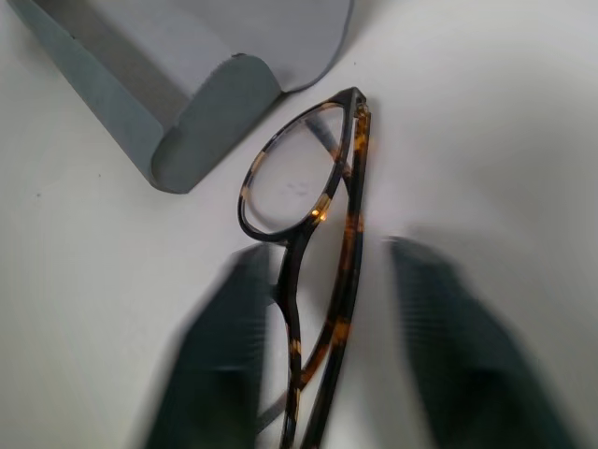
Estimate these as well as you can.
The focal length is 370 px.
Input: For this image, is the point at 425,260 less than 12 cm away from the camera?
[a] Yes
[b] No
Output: [a]
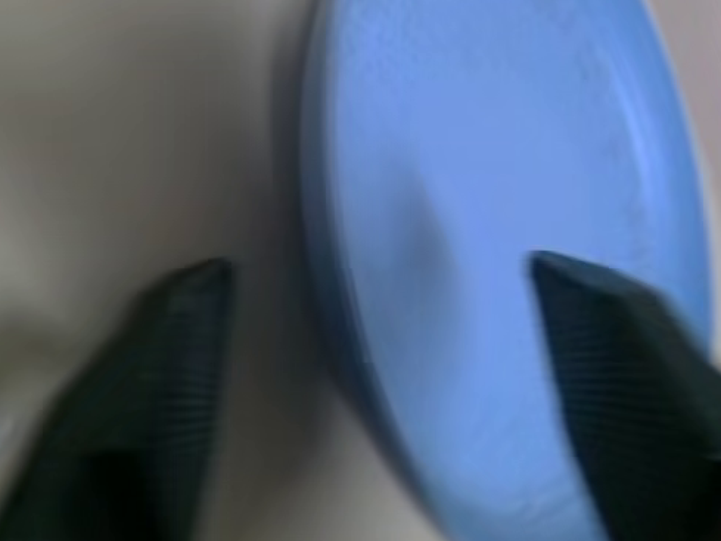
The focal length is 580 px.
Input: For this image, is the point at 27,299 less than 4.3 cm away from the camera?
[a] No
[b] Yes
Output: [a]
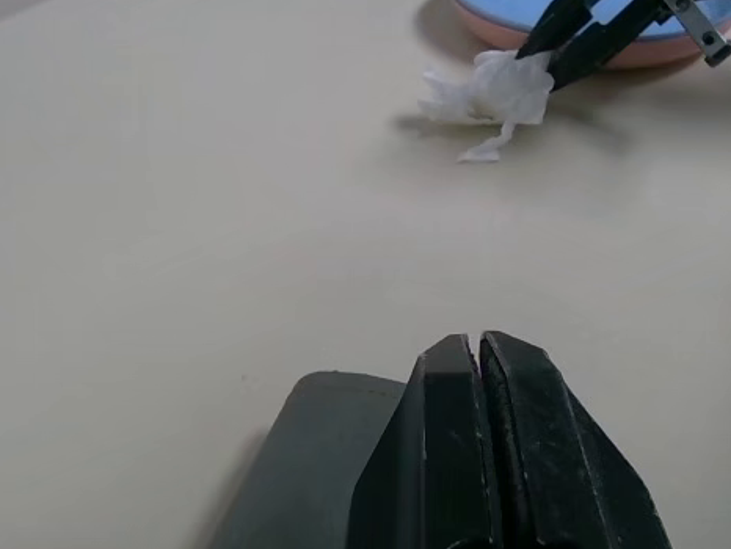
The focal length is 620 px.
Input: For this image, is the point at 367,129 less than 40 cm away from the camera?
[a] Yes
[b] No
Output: [a]
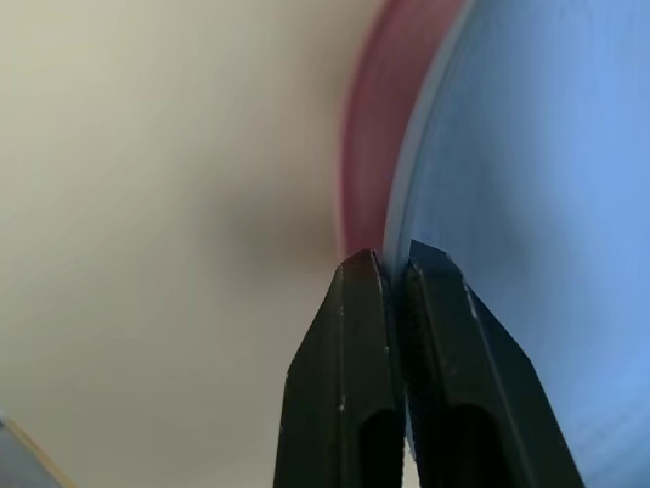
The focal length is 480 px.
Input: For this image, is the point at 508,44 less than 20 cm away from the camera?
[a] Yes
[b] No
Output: [a]
